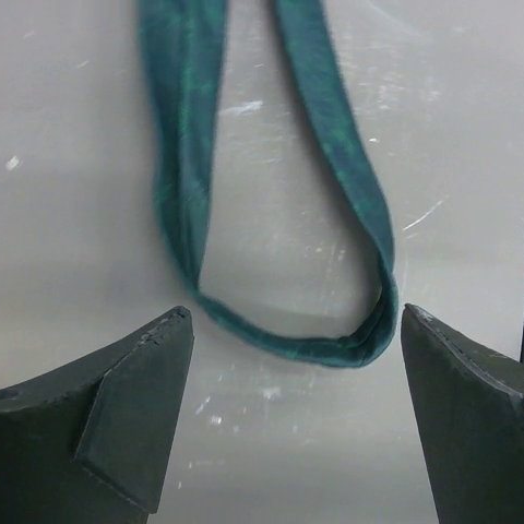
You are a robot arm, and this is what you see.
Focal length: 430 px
Measured sideways from the fingers, the position of the teal fabric @ (183, 32) is 0.056 m to the left.
